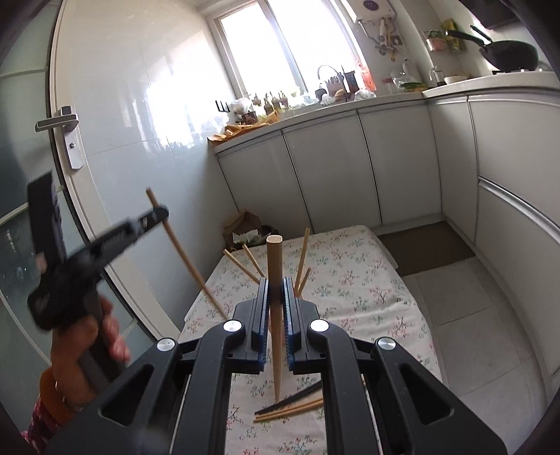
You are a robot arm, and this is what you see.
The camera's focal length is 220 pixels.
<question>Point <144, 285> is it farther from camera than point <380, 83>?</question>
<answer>no</answer>
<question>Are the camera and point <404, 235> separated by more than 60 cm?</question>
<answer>yes</answer>
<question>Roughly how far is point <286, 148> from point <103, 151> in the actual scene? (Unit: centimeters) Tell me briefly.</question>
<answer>roughly 83.1 cm</answer>
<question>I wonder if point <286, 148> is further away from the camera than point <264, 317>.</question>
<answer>yes</answer>
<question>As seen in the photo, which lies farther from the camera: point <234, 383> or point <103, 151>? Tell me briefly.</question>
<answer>Point <103, 151> is more distant.</answer>
